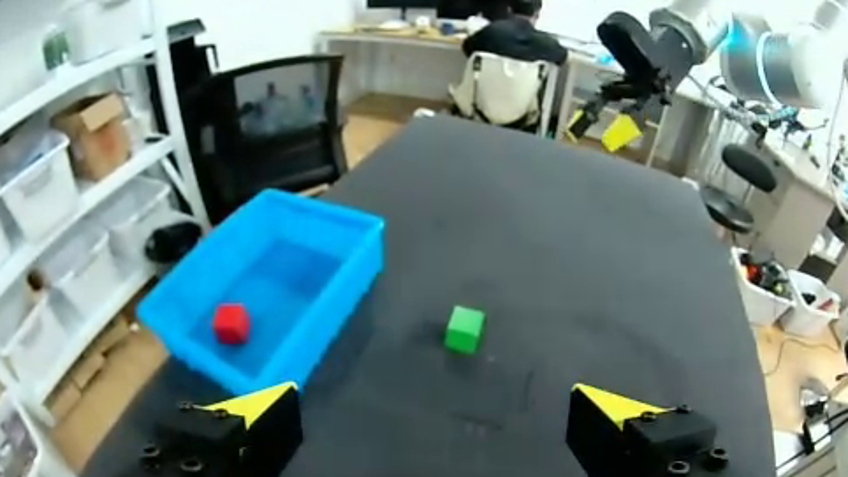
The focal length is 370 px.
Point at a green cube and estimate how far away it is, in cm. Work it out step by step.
Position in the image: (463, 331)
Edge pixels: (459, 350), (469, 308)
Size in pixels = sqrt((469 - 459)**2 + (350 - 308)**2) = 43 px
True size ~ 4.3 cm
Depth = focal length * true size / size in pixels = 370 * 4.3 / 43 = 37.0 cm
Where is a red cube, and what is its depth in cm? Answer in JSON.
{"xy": [233, 319], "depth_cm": 32.0}
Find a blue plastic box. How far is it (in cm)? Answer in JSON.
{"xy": [291, 257], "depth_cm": 43.6}
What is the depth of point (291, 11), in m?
1.955
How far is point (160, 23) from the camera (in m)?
0.838
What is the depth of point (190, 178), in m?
1.257
